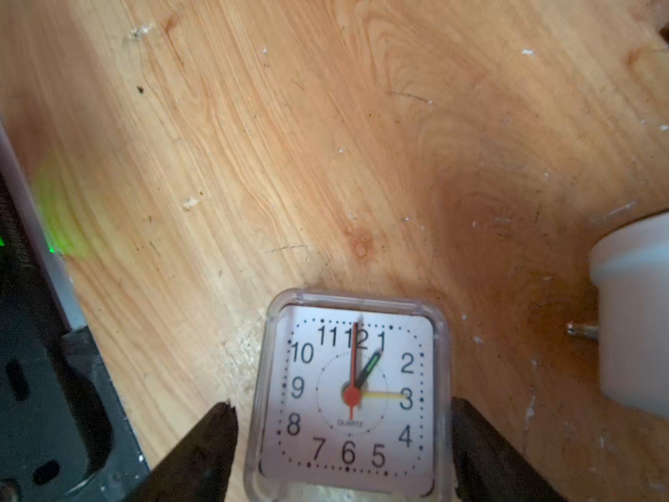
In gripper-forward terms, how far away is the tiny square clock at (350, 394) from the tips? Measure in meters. roughly 0.005 meters
